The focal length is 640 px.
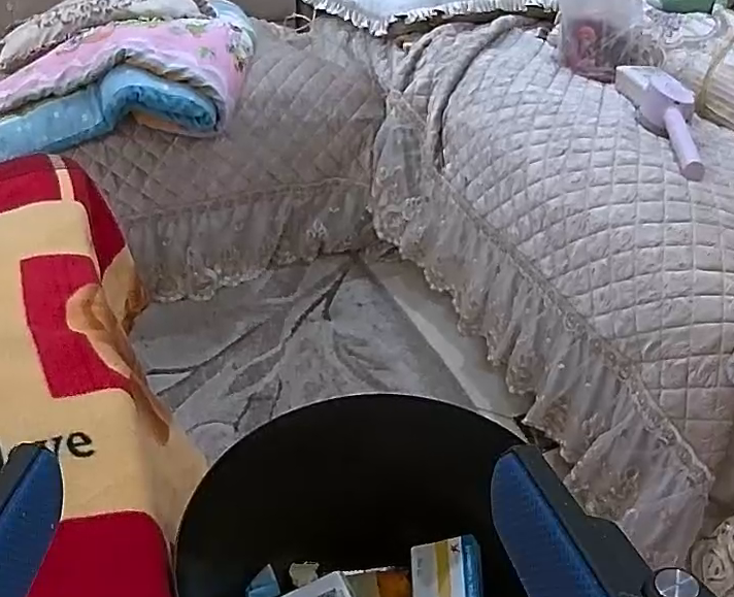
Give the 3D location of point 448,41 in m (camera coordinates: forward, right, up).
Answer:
(1.202, 0.177, 0.510)

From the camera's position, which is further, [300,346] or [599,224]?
[300,346]

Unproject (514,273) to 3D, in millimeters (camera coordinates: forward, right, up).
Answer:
(902, 214, 35)

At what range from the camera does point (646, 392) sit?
654 millimetres

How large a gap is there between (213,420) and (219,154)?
46.5 cm

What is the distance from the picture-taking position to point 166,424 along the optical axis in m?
0.396

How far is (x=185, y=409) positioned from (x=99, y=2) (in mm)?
785

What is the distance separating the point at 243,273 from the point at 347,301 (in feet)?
0.715

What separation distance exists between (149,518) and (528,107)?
32.97 inches

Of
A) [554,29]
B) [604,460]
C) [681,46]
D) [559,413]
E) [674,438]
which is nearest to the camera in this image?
[674,438]

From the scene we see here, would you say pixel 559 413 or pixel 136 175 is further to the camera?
pixel 136 175

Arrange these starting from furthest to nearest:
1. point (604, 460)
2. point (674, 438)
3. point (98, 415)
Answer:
point (604, 460) → point (674, 438) → point (98, 415)

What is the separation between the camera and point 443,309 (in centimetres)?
115.7

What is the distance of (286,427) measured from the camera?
0.344 metres

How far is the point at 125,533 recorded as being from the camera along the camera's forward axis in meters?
0.267

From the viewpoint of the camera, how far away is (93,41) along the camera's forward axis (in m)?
0.959

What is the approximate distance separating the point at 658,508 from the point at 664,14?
87.7cm

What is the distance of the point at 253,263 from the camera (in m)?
1.241

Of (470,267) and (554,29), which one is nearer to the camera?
(470,267)

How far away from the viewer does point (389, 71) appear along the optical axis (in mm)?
1225

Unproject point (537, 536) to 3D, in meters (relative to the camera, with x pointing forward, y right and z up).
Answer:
(0.102, 0.031, -0.041)

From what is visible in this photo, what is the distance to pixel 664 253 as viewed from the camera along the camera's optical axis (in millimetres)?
663

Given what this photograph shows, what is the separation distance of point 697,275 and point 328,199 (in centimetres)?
75.5
